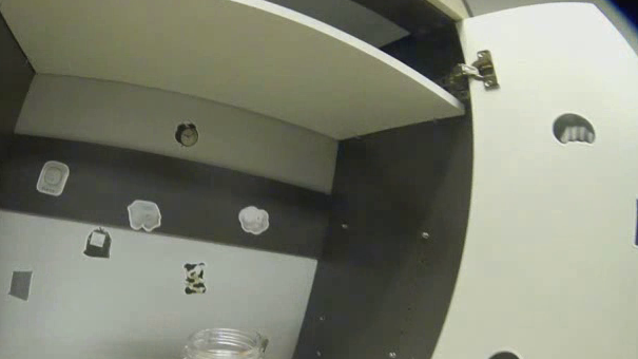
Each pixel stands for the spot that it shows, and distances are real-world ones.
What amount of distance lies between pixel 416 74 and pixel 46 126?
1.429 feet

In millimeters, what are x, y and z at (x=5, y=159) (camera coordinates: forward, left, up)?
(285, 370, 57)

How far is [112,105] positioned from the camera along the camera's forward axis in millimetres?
374

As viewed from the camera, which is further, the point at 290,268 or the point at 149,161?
the point at 290,268

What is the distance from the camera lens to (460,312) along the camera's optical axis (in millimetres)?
281

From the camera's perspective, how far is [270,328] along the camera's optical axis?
18.36 inches

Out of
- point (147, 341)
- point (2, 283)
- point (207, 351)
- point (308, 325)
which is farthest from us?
point (308, 325)

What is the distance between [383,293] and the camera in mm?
384

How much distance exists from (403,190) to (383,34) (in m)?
0.276

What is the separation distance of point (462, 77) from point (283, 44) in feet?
0.675

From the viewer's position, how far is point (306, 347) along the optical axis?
458 mm

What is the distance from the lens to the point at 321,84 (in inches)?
15.05

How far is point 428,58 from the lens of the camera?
0.421m

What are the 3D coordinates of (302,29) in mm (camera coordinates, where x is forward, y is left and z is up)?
(276, 3, 153)

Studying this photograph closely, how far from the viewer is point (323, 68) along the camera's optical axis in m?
0.343

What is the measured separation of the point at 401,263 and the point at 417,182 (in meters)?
0.109

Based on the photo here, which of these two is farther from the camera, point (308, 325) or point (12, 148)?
point (308, 325)

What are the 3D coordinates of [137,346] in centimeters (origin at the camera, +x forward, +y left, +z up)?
(35.6, 24.1, -25.6)

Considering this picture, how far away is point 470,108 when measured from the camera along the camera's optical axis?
35.5cm

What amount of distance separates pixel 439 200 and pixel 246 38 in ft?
0.880

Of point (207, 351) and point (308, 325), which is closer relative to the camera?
point (207, 351)

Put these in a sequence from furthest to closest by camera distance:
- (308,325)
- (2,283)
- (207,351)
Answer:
(308,325) → (2,283) → (207,351)

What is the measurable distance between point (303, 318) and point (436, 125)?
1.247 feet
